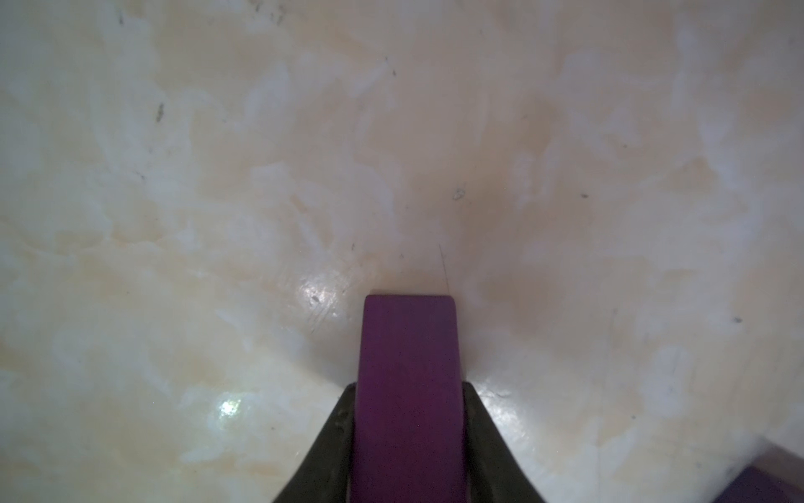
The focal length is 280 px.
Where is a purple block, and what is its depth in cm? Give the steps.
Position in the image: (408, 465)
Endpoints: (356, 399), (462, 399)
Span in pixels = 462 - 356 = 106 px
Actual span ≈ 2.9 cm
Distance from the camera = focal length · actual span / span in pixels = 280 · 2.9 / 106 = 7.7 cm
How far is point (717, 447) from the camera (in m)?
0.097
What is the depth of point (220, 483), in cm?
11.7
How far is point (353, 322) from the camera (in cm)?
9.6
